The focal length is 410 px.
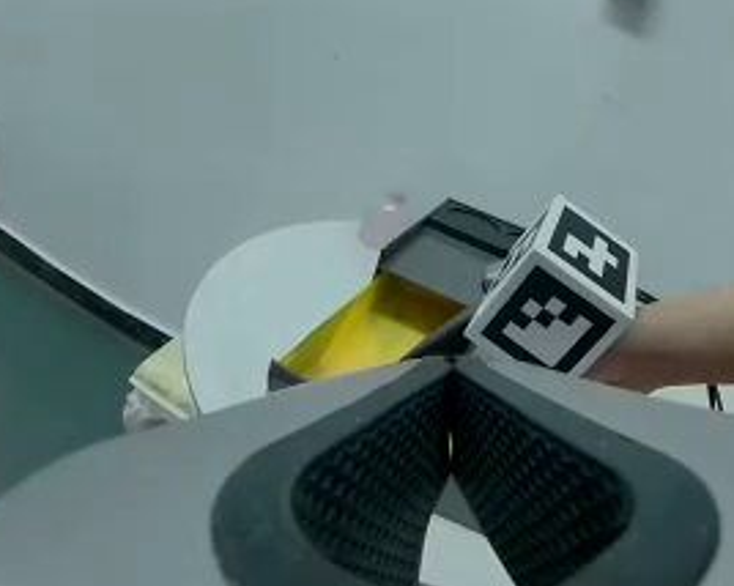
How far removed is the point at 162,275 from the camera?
1172mm

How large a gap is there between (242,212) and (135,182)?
0.341 metres

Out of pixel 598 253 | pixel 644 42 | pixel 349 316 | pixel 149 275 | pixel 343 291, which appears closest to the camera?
pixel 598 253

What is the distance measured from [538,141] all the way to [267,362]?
67.2cm

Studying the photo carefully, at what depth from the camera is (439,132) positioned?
79.2cm

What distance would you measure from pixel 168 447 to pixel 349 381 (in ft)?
0.148

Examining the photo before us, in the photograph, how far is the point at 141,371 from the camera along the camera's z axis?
2.424 feet

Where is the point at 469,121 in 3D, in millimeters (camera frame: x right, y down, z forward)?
(205, -340, 766)

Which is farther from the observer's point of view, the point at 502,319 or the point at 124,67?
the point at 124,67

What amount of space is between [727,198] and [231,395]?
0.992 meters

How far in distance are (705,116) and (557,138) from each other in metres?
0.336

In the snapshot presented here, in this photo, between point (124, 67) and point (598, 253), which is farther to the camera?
point (124, 67)

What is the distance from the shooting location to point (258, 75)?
32.73 inches

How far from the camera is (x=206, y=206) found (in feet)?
3.367

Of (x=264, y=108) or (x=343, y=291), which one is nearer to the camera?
(x=343, y=291)

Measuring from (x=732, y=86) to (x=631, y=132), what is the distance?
260 millimetres

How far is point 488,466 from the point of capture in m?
0.101

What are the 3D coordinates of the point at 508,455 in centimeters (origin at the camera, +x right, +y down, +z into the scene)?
(3.0, 3.8, 9.2)

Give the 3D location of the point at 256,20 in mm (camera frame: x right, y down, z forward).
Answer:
(-270, -575, 773)

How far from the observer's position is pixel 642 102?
0.652 metres

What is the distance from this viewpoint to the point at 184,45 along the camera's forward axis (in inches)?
33.19

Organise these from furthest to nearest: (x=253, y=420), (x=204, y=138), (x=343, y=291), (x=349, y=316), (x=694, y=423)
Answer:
(x=204, y=138), (x=343, y=291), (x=349, y=316), (x=253, y=420), (x=694, y=423)

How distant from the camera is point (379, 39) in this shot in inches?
28.72
